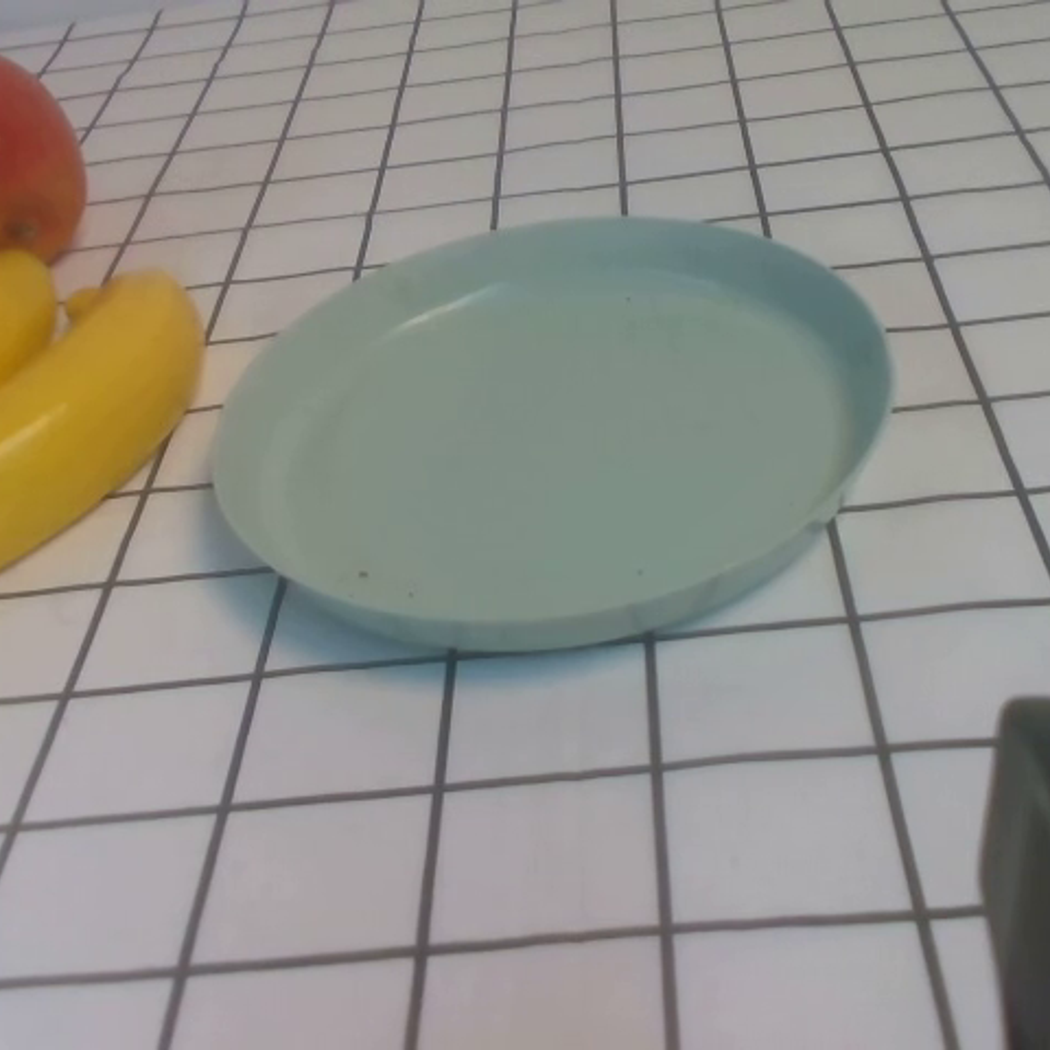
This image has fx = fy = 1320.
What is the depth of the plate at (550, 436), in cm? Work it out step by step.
Physical size ≈ 19.2 cm
Edges: (219, 500), (892, 371)
Size in the image = √((892 - 219)² + (500 - 371)²) = 685 px
Depth = focal length · physical size / size in the image = 1320 · 19.2 / 685 = 37.0 cm
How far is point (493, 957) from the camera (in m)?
0.271
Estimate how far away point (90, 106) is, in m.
0.657
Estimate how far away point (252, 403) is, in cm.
40.2
